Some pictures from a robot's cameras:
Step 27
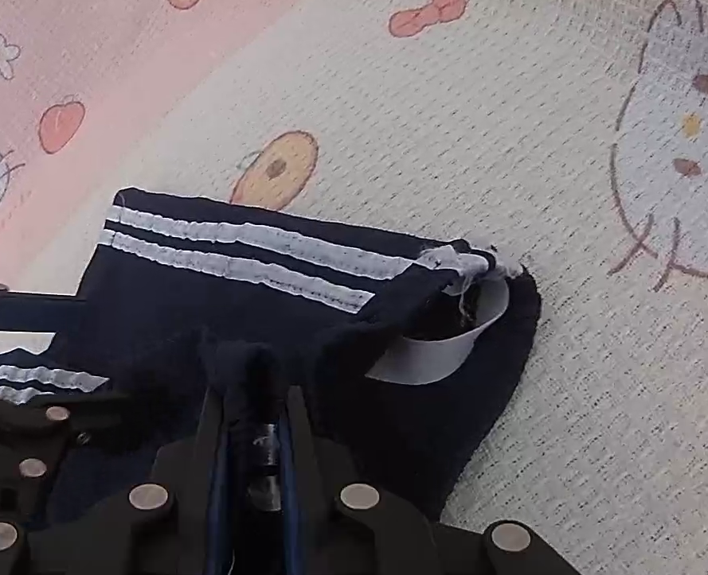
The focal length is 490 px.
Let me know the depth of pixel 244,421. 0.116 metres
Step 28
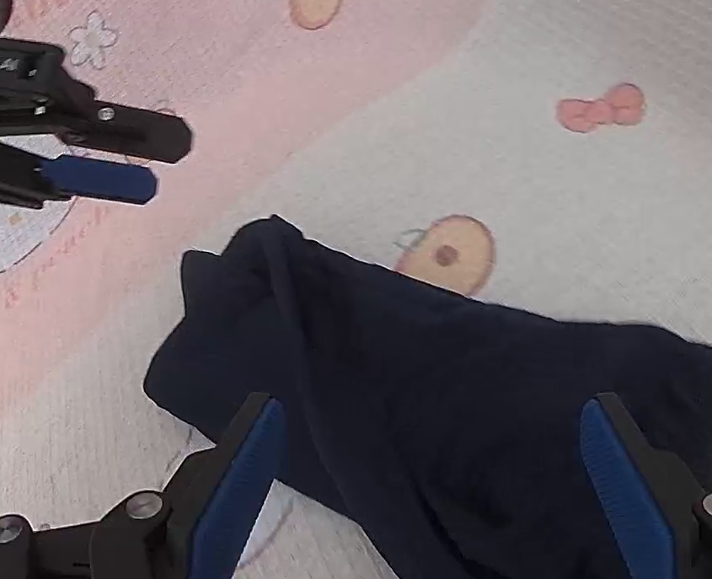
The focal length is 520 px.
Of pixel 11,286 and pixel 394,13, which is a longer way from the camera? Pixel 11,286
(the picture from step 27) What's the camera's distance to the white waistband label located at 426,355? 0.155 metres
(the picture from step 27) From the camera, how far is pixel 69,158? 0.405 metres
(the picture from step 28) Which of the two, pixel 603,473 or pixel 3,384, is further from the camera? Pixel 3,384
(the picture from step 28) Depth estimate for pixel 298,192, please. 0.355 metres
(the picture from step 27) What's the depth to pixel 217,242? 0.228 metres
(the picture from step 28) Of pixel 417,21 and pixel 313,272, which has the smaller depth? Pixel 313,272
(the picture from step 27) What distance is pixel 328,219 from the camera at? 0.227 metres
